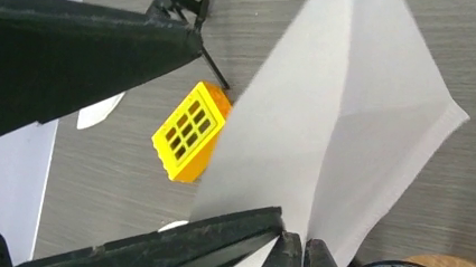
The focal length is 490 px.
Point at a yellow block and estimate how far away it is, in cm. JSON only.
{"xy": [193, 129], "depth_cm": 53.0}
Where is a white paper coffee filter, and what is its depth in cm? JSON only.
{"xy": [336, 129], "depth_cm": 13.3}
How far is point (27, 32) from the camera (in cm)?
12.3
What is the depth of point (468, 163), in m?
0.40
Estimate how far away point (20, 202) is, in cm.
77.7
